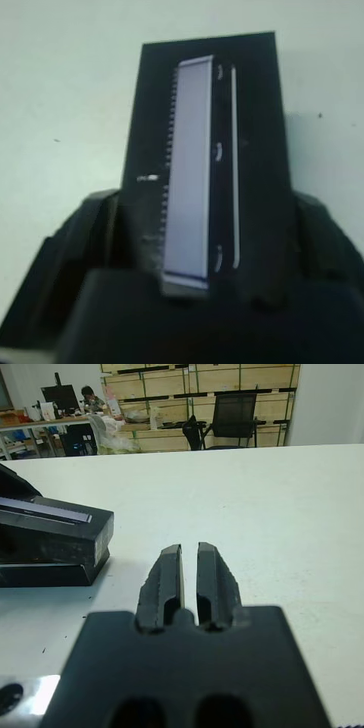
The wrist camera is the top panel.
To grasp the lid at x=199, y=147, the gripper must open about 5.5cm.
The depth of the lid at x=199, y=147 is 10.4cm.
